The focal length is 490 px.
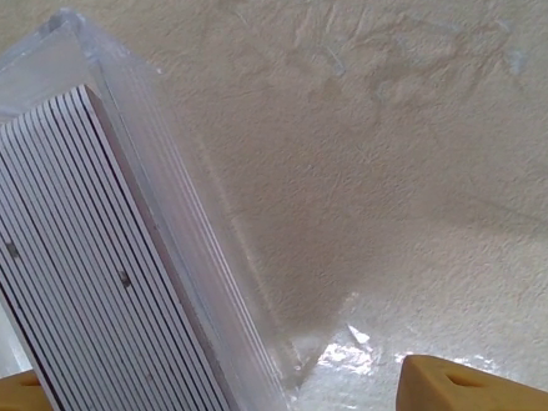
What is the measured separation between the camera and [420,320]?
0.133m

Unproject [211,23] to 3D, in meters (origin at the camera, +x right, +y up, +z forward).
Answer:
(-0.016, 0.047, 0.125)

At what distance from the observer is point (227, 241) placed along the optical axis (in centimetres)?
13.7

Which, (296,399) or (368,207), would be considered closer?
(368,207)

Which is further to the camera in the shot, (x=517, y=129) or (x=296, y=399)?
(x=296, y=399)

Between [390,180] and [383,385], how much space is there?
59 millimetres

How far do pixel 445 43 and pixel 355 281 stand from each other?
0.064 m

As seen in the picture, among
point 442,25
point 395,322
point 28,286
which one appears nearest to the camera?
point 28,286

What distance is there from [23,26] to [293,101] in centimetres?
8.3

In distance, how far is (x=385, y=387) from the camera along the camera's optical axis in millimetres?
141

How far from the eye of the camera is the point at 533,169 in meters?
0.117

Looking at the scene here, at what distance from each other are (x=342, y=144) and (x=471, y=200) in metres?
0.034

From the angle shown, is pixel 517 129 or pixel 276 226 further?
pixel 276 226

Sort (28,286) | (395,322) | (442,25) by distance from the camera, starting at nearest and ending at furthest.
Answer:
(28,286) < (442,25) < (395,322)

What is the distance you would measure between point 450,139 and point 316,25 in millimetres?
42

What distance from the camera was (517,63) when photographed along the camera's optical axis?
11.2cm

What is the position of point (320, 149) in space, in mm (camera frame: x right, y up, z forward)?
(12, 14, 127)

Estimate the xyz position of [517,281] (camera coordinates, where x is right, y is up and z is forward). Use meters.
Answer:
(0.060, -0.019, 0.125)

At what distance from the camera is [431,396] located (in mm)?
80

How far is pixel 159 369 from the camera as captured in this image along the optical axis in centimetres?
6.1

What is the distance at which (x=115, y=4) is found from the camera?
0.130 meters

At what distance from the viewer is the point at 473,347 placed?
13.2 cm

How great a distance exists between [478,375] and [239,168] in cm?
7.7
